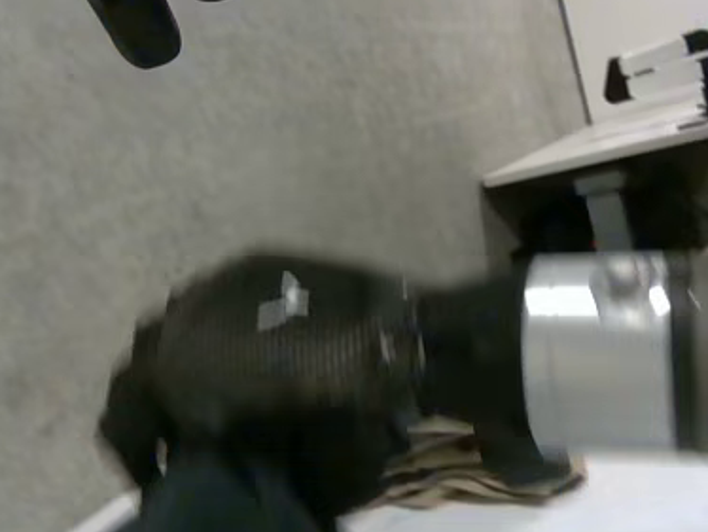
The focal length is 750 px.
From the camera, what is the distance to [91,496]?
2.756 feet

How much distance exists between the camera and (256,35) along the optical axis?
117.1 cm

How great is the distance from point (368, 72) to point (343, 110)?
0.14 metres

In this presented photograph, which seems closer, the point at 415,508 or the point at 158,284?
the point at 415,508

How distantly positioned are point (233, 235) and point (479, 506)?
604mm

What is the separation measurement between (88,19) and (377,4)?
722 millimetres

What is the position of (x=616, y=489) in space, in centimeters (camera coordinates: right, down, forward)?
(19.4, 16.6, 53.8)

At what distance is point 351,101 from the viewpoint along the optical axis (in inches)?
53.73

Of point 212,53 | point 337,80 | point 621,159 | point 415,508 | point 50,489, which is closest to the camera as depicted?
point 415,508

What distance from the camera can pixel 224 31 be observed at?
3.642 ft

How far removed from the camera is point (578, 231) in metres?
1.88

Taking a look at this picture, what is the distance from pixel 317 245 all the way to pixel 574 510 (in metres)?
0.76

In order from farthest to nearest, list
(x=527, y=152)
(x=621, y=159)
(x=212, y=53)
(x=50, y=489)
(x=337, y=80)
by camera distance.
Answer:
(x=527, y=152) > (x=621, y=159) > (x=337, y=80) > (x=212, y=53) > (x=50, y=489)

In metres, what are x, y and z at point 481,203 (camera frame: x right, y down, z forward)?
(0.312, -0.152, 1.784)

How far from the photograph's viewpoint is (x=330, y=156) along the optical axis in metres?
1.29

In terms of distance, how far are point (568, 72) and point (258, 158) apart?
177.3cm

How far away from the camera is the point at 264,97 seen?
1163 mm

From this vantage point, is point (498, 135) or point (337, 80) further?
point (498, 135)

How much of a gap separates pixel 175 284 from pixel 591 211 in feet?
3.48

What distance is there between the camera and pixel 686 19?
229.3cm

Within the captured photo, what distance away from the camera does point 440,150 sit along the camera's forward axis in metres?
1.64

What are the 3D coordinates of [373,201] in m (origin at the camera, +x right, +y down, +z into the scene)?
(0.039, -0.120, 1.385)

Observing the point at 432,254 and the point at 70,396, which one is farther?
the point at 432,254
